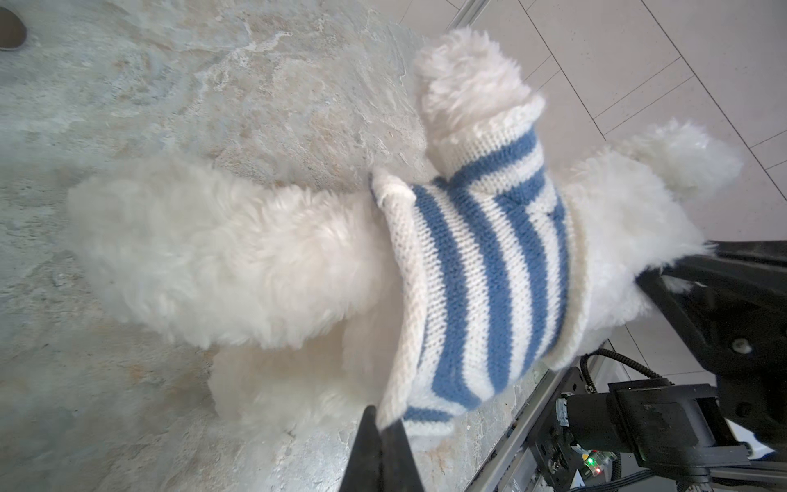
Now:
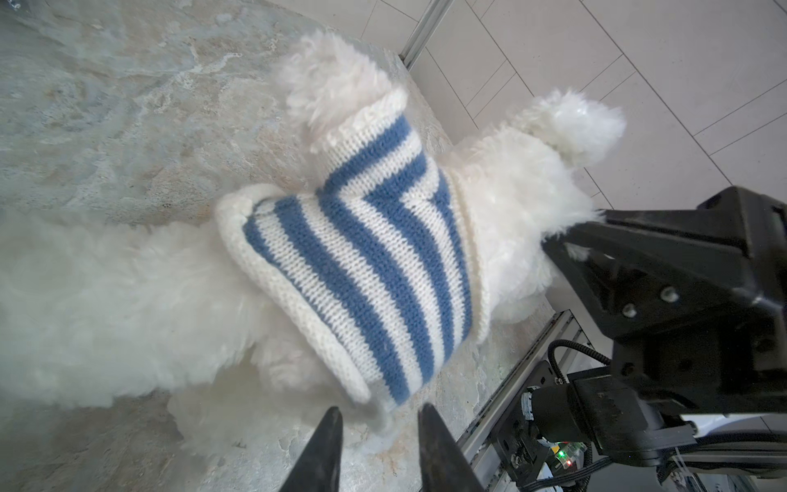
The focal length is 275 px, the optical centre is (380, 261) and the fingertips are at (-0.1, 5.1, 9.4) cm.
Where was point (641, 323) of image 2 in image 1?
[758, 360]
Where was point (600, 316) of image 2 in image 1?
[702, 350]
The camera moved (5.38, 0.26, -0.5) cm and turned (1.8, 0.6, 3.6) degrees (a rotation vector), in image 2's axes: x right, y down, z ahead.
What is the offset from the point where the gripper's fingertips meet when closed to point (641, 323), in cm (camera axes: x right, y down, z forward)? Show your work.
In image 1: (758, 360)
Lens distortion: small
Without the rotation = (758, 360) rotated by (-1.8, -0.6, -3.6) degrees = (759, 344)
Disparity in x = 759 - 641 = 118 px
Pixels from centre = 759 - 380 = 379 px
Depth = (focal length * move right - pixels from centre * move ahead) / disparity = (275 * 5.38 - 379 * (-0.5)) / 118 = (1479.5 - (-189.5)) / 118 = 1669 / 118 = 14.1 cm
Right of the camera ≈ 13.4 cm
Down from the camera ≈ 3.0 cm
From the fingertips = (right, down, depth) - fingertips = (13.4, 3.0, 14.1) - (-0.1, 5.1, 9.4) = (13.5, -2.1, 4.7) cm
Would closing now pinch that exact spot? no
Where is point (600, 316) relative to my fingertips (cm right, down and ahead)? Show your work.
In image 1: (702, 350)
Lens distortion: small
Without the rotation = (702, 350) rotated by (-1.8, -0.6, -3.6) degrees = (703, 338)
Disparity in x = 703 - 600 = 103 px
Pixels from centre = 703 - 380 = 323 px
Depth = (focal length * move right - pixels from centre * move ahead) / disparity = (275 * 5.38 - 323 * (-0.5)) / 103 = (1479.5 - (-161.5)) / 103 = 1641 / 103 = 15.9 cm
Right of the camera ≈ 12.8 cm
Down from the camera ≈ 3.0 cm
From the fingertips = (right, down, depth) - fingertips = (12.8, 3.0, 15.9) - (-0.1, 5.1, 9.4) = (12.9, -2.1, 6.5) cm
Would closing now pinch that exact spot? no
